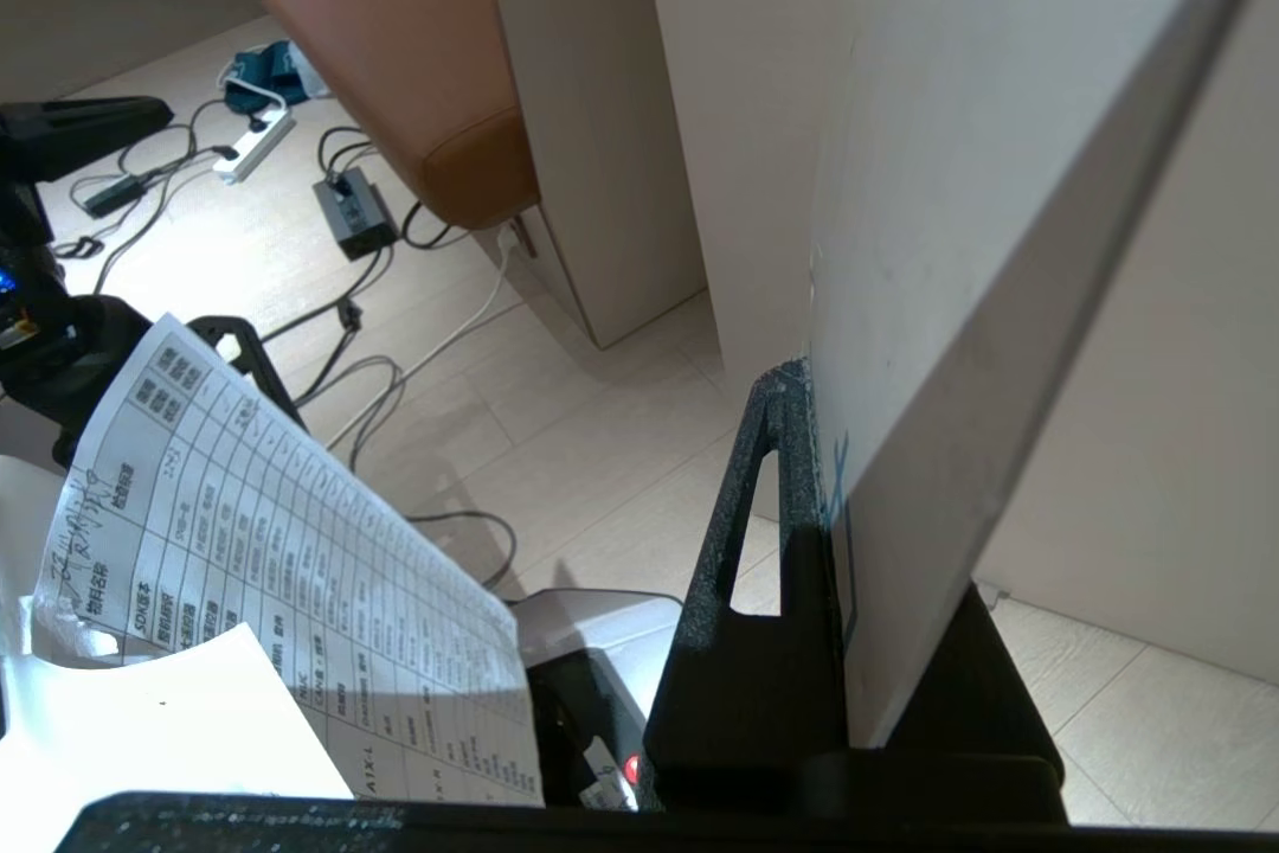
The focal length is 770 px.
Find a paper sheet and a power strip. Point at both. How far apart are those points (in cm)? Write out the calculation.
Paper sheet: pixel (222, 531), depth ≈ 28.3 cm
Power strip: pixel (258, 140), depth ≈ 173.6 cm
Difference in the image plane ≈ 110.7 cm
Depth difference = 173.6 − 28.3 = 145.3 cm
Total distance = √(difference in the image plane² + depth difference²) = √(110.7² + 145.3²) = 182.7 cm
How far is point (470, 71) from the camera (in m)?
1.018
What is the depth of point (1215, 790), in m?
0.824
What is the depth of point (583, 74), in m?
0.981
